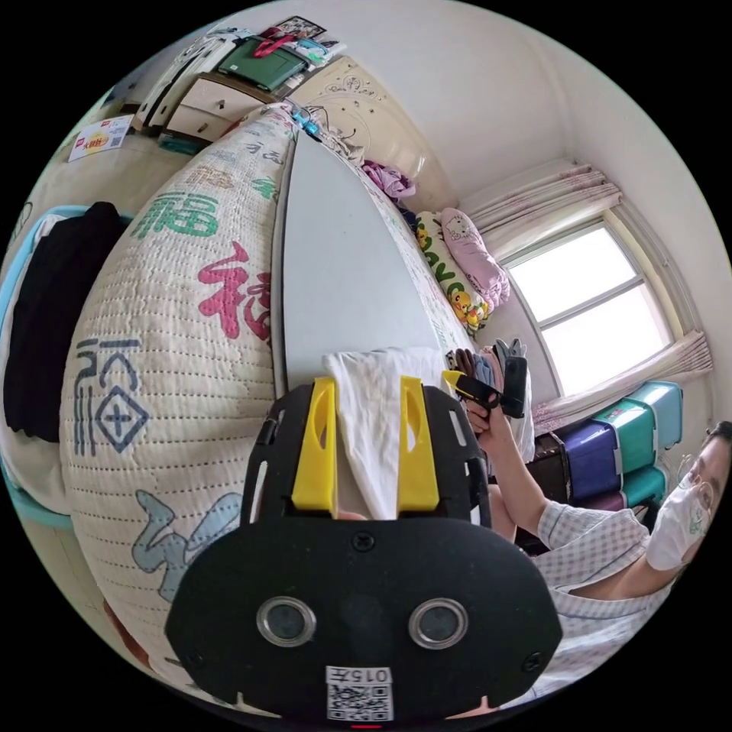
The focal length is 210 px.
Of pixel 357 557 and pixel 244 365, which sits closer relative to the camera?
pixel 357 557

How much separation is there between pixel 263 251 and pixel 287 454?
29.8 cm

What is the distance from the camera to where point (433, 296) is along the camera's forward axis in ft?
3.576

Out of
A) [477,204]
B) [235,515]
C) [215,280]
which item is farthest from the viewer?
[477,204]

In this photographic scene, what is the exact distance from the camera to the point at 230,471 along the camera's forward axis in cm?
13.3

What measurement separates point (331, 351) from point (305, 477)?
8.27 inches

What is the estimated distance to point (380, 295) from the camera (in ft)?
1.557

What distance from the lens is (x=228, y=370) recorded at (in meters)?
0.170

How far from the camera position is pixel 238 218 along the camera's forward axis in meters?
0.248

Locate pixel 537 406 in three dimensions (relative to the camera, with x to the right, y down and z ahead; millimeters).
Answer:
(1676, 386, 1670)

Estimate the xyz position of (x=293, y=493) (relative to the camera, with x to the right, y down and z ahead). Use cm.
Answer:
(-2.4, 4.2, 6.1)

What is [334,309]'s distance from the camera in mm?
312

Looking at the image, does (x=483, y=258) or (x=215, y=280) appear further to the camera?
(x=483, y=258)

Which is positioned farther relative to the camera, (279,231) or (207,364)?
(279,231)

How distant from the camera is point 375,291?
0.461m

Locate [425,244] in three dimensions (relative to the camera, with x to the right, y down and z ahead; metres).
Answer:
(0.548, -1.120, 1.758)

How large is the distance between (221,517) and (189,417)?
0.255ft

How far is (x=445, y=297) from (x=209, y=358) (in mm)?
1703

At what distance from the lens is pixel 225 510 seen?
0.114 meters

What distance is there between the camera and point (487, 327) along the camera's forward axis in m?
2.159

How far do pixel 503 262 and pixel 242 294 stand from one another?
2.986 metres

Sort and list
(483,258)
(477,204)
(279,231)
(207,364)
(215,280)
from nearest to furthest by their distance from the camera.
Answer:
(207,364), (215,280), (279,231), (483,258), (477,204)

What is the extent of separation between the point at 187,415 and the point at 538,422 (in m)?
2.296
